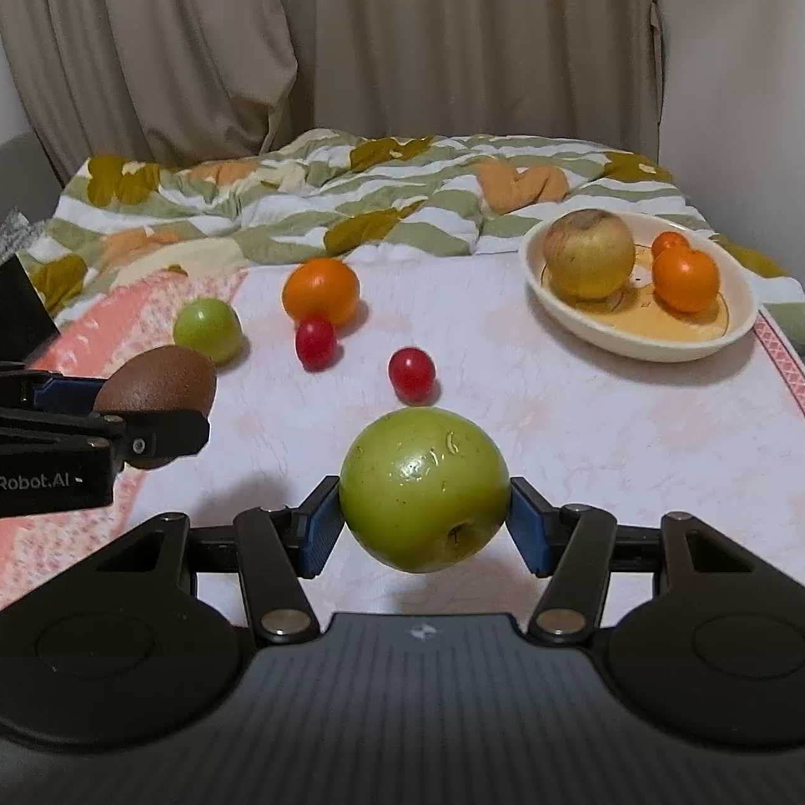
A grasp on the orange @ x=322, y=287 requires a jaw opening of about 57 millimetres.
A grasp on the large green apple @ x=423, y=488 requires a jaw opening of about 46 millimetres.
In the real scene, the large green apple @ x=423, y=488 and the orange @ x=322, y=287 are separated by 246 millimetres, point to point.
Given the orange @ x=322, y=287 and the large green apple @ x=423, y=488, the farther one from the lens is the orange.
